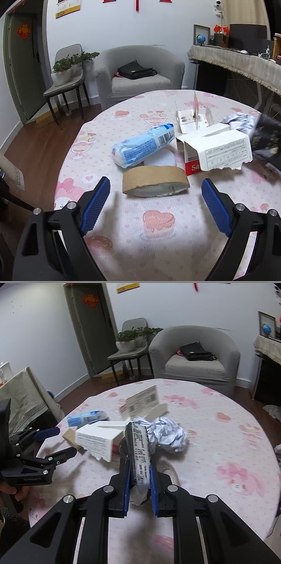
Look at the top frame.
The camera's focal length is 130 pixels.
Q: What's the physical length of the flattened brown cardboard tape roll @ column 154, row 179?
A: 2.5 in.
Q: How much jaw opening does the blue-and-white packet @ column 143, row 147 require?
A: 0.9 in.
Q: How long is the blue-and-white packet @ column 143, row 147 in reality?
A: 3.0 in.
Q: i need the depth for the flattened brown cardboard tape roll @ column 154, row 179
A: 4.4 in.
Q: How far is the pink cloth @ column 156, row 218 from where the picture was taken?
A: 4.5 in.
